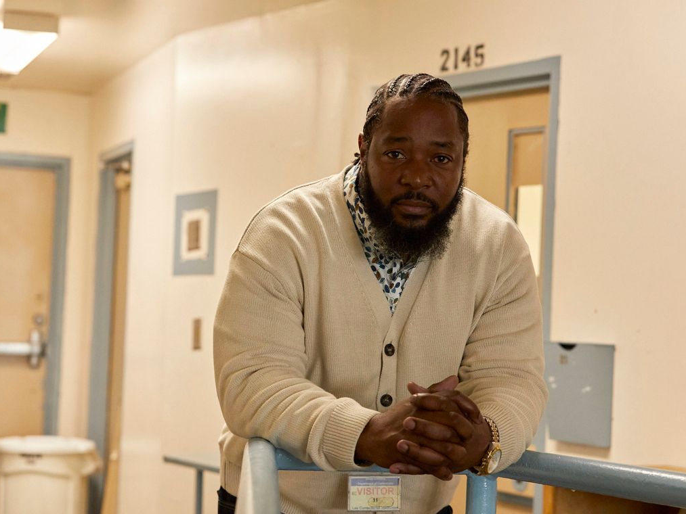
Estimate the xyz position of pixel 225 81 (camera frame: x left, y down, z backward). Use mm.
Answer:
(539, -808, -4348)

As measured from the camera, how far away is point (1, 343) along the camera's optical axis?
5798 millimetres

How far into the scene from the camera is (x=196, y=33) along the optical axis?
455 centimetres

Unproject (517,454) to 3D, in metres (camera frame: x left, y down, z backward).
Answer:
(-0.24, 0.28, -1.33)

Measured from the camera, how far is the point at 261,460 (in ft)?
3.74

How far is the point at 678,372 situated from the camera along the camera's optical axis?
8.21ft

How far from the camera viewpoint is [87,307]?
5.91 m

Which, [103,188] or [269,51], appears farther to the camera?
[103,188]

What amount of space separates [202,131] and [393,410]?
337 centimetres

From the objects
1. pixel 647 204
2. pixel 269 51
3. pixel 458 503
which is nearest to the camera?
pixel 647 204

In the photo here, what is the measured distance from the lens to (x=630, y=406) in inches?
104

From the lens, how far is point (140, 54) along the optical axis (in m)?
5.06

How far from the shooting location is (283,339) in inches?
56.5

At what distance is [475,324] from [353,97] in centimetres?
223

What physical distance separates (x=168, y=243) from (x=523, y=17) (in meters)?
2.35

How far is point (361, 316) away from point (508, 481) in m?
1.75

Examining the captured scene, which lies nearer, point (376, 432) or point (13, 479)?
point (376, 432)

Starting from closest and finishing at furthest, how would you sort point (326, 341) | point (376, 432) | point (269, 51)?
point (376, 432) < point (326, 341) < point (269, 51)

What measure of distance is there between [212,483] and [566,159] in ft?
7.36

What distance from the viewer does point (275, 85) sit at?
160 inches

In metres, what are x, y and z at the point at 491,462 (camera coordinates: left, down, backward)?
(-0.21, 0.29, -1.31)

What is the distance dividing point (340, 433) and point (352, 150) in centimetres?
242

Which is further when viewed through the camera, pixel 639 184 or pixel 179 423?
pixel 179 423
